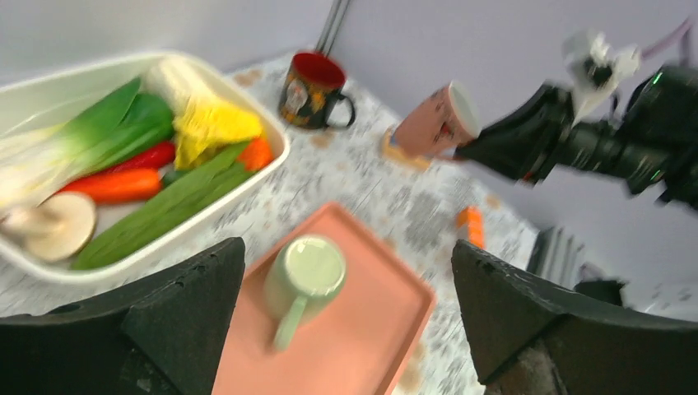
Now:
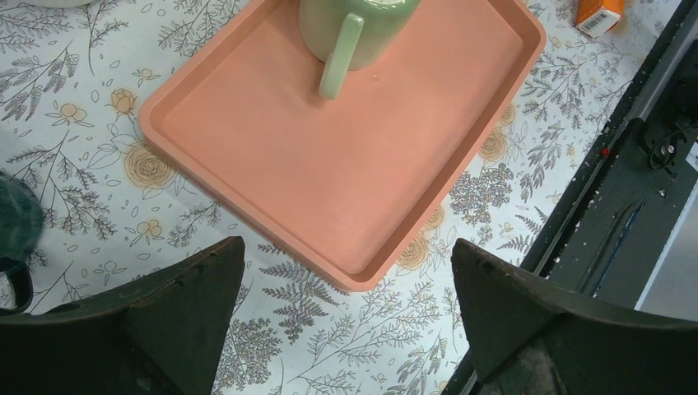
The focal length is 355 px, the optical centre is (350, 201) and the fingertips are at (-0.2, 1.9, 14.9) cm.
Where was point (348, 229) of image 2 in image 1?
out of view
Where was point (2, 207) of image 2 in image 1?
out of view
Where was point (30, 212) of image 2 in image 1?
out of view
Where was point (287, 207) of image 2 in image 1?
out of view
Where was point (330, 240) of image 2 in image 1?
out of view
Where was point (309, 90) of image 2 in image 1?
[265, 343]
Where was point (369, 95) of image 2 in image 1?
[311, 344]
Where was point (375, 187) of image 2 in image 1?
out of view
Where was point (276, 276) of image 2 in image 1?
out of view
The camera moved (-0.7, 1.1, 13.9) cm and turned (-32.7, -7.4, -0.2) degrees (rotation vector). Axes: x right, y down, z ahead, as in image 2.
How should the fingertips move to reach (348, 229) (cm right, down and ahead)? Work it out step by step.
Match in image 1: out of view, so can't triangulate
Depth by eye ≈ 31.0 cm
Right of the camera = (x − centre x) × depth / focal length = (348 − 350) × 31.0 / 355 = -0.2 cm
Down from the camera = (y − centre y) × depth / focal length = (229 − 201) × 31.0 / 355 = 2.4 cm
From the fingertips = (right, down, depth) − fingertips = (-0.2, 2.4, 31.0) − (-0.2, 1.9, 14.9) = (0.0, 0.5, 16.1) cm
Would closing now pinch that exact spot? no
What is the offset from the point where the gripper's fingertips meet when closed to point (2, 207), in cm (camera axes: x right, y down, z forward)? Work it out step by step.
Match in image 1: out of view, so can't triangulate
Depth by eye ≈ 22.2 cm
Right of the camera ≈ -22.0 cm
Down from the camera ≈ 0.4 cm
From the fingertips = (right, down, depth) − fingertips = (-22.0, 0.4, 22.2) − (-0.2, 1.9, 14.9) = (-21.8, -1.5, 7.3) cm
Would closing now pinch that exact spot? no
